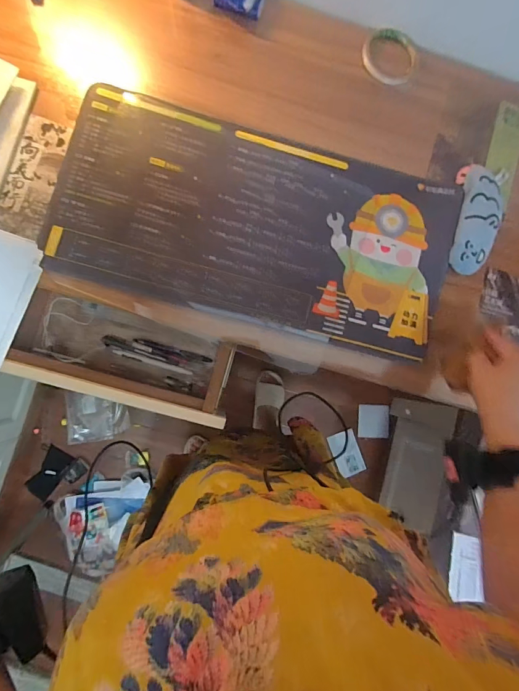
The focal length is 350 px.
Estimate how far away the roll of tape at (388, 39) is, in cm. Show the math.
Edge pixels: (389, 28), (389, 86)
Real span ≈ 9.1 cm
Span in the image = 86 - 28 = 58 px
Depth = focal length · real span / span in the image = 350 · 9.1 / 58 = 54.9 cm
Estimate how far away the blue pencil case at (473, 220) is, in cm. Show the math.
Edge pixels: (479, 165), (469, 276)
Real span ≈ 17.1 cm
Span in the image = √((479 - 469)² + (276 - 165)²) = 111 px
Depth = focal length · real span / span in the image = 350 · 17.1 / 111 = 53.9 cm
